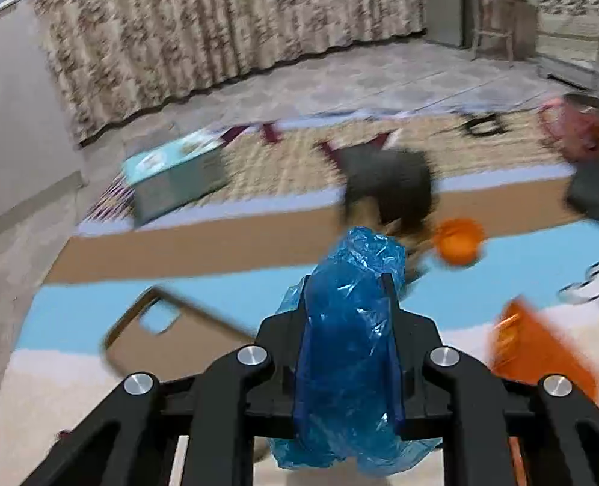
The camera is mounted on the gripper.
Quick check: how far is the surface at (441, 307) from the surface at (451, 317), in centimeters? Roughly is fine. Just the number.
1
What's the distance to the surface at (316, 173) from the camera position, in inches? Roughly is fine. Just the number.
15
